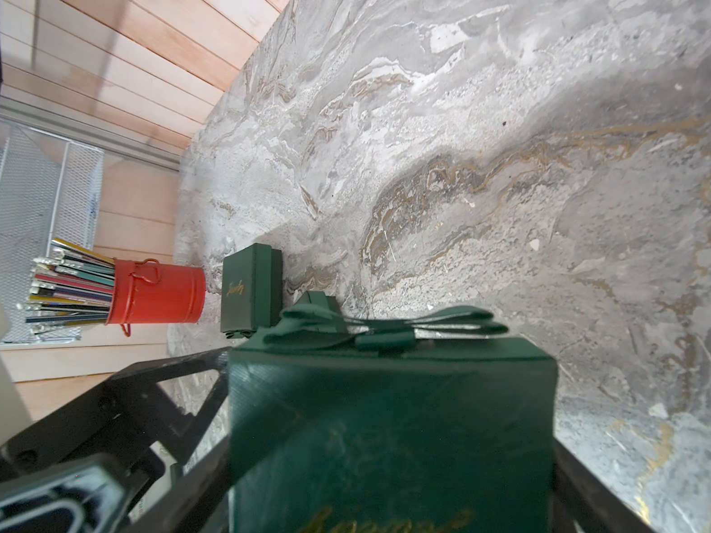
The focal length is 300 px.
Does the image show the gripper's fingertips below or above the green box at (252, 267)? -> The gripper's fingertips appear below the green box at (252, 267) in the image.
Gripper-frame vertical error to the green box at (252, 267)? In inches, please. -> It's 2.2in down.
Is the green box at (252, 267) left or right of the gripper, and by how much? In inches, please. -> Just about 5.8in left.
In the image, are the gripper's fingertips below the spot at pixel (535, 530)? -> No.
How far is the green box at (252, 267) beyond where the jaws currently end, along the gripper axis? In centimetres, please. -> It's 22.1cm.
